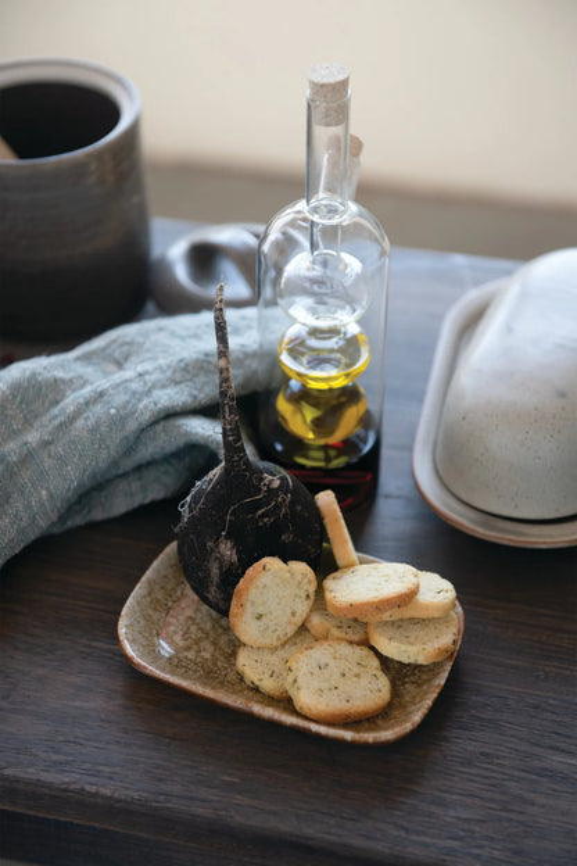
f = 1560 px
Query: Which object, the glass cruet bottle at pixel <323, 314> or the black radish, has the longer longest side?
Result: the glass cruet bottle
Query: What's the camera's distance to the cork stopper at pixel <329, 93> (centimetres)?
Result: 80.3 centimeters
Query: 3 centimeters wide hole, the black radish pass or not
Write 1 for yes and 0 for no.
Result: 0
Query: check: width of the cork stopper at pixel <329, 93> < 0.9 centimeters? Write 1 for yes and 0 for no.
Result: 0
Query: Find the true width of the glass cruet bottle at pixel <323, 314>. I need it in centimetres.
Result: 7.2 centimeters
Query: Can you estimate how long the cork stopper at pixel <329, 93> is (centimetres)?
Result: 3.2 centimeters
